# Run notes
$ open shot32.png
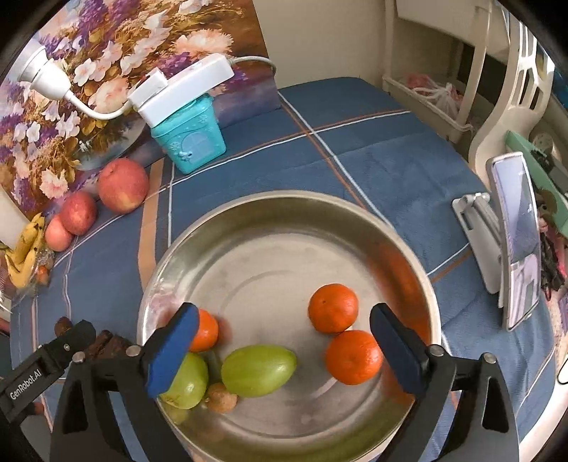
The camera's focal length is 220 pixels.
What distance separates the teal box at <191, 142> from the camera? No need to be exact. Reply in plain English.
Relative to the camera, the teal box at <191, 142> sits at a depth of 23 cm.

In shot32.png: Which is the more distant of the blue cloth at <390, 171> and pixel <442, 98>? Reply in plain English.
Between the blue cloth at <390, 171> and pixel <442, 98>, the more distant from the lens is pixel <442, 98>.

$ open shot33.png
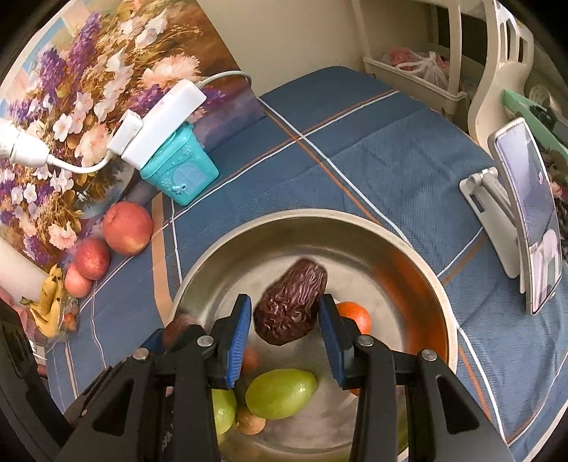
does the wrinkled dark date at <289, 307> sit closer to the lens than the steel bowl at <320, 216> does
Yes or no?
Yes.

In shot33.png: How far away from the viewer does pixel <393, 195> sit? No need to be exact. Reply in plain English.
The camera is separated from pixel <393, 195> by 18 cm.

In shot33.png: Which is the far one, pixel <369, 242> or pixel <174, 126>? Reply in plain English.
Comparing pixel <369, 242> with pixel <174, 126>, the object at greater depth is pixel <174, 126>.

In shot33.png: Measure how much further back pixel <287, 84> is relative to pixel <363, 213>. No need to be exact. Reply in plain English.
Measured from the camera, pixel <287, 84> sits behind pixel <363, 213> by 14 cm.

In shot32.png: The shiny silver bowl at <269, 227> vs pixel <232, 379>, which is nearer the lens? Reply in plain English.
Checking the shiny silver bowl at <269, 227> against pixel <232, 379>, the one with less depth is pixel <232, 379>.

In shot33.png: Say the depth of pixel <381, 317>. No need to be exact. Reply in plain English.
The camera is separated from pixel <381, 317> by 15 cm.

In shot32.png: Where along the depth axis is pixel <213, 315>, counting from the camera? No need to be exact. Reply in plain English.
Measured from the camera, pixel <213, 315> is 18 cm away.

